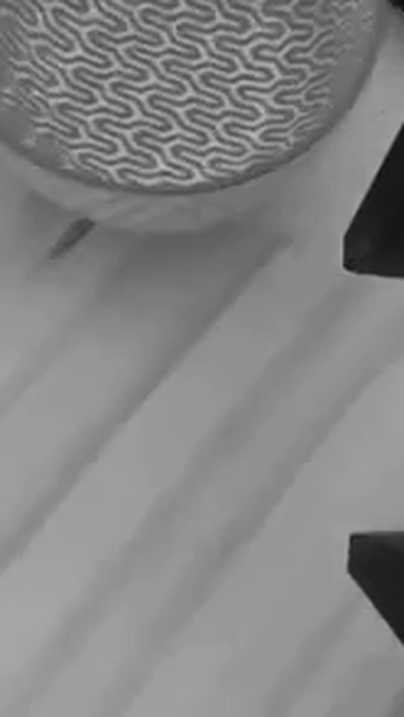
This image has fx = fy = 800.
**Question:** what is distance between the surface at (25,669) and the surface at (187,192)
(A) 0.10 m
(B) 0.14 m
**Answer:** (B) 0.14 m

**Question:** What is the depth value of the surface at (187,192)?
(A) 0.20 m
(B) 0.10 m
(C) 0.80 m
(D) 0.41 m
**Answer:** (A) 0.20 m

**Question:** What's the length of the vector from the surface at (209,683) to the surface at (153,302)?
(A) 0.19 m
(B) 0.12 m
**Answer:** (B) 0.12 m

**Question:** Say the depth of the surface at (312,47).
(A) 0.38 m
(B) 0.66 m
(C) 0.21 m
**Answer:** (C) 0.21 m

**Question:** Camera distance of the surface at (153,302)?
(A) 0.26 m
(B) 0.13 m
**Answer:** (A) 0.26 m

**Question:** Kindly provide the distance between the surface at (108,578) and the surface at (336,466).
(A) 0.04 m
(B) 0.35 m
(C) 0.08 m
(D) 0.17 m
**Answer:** (C) 0.08 m

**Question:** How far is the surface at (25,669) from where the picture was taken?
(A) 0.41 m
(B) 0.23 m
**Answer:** (B) 0.23 m

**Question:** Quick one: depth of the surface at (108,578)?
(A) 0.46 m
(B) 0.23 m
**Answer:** (B) 0.23 m

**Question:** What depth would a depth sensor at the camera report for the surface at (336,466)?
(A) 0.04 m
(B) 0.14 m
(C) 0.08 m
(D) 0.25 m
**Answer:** (D) 0.25 m

